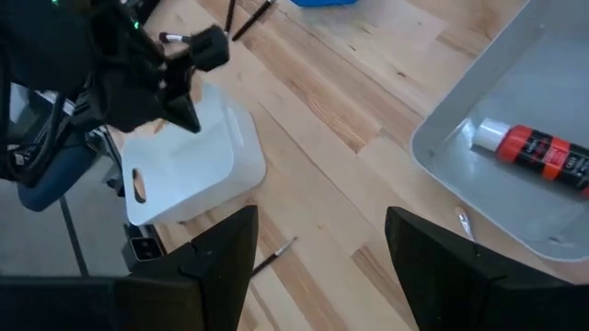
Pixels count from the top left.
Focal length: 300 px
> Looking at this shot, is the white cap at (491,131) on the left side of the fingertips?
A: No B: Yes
A
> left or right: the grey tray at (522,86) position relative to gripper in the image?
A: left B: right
B
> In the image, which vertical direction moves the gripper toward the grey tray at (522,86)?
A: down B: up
B
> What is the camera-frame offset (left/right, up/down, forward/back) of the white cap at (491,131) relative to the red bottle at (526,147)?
1.7 cm to the left, 1.5 cm up and 1.9 cm forward
